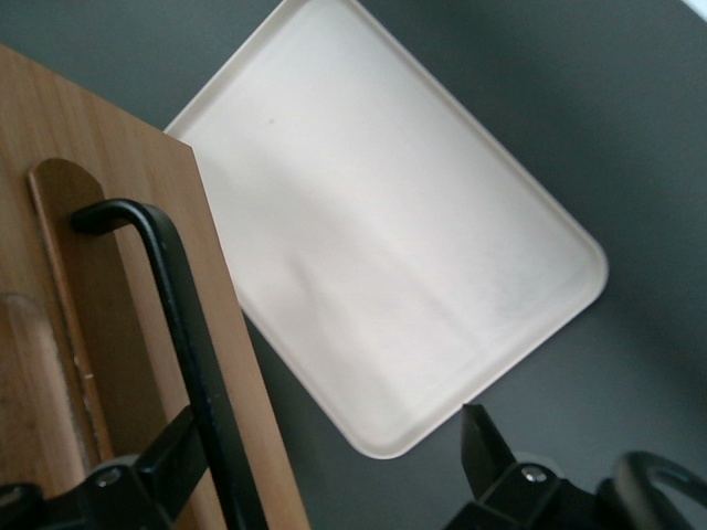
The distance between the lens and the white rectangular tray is 37.9cm.
